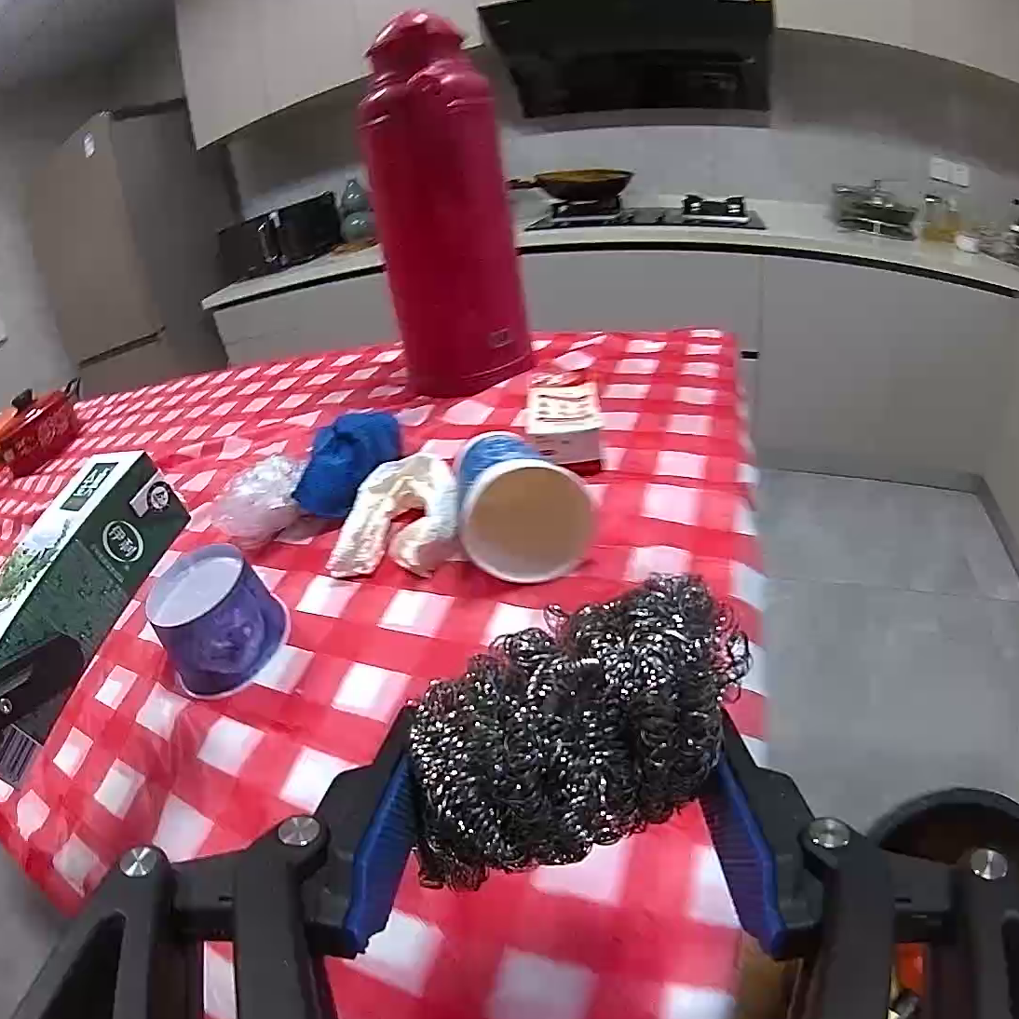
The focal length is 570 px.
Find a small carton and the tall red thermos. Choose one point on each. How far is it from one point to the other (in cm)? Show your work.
Small carton: pixel (568, 420), depth ≈ 38.3 cm
Tall red thermos: pixel (442, 210), depth ≈ 39.4 cm
Difference in the image plane ≈ 21.7 cm
Depth difference = 39.4 − 38.3 = 1.1 cm
Total distance = √(difference in the image plane² + depth difference²) = √(21.7² + 1.1²) = 21.7 cm
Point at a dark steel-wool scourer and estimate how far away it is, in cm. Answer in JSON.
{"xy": [582, 723], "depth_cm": 9.1}
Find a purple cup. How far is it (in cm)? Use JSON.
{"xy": [219, 620], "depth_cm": 25.9}
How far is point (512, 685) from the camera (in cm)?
9.6
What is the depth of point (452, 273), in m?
0.437
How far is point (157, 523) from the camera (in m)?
0.175
